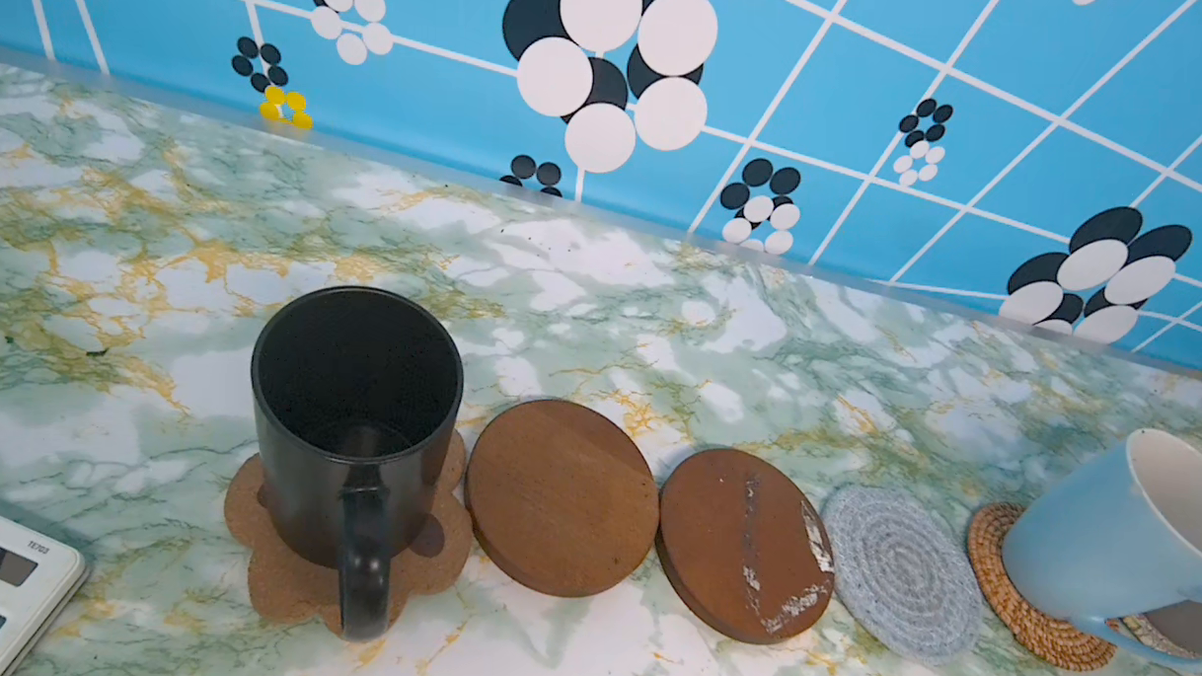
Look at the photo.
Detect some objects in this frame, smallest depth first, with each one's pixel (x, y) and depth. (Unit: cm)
1. flower-shaped cork coaster: [284, 587], 30.2 cm
2. black mug: [357, 391], 31.9 cm
3. round brown wooden coaster: [562, 499], 36.1 cm
4. round brown wooden coaster: [739, 543], 37.8 cm
5. gray woven coaster: [898, 572], 40.5 cm
6. flower-shaped cork coaster: [1053, 640], 41.1 cm

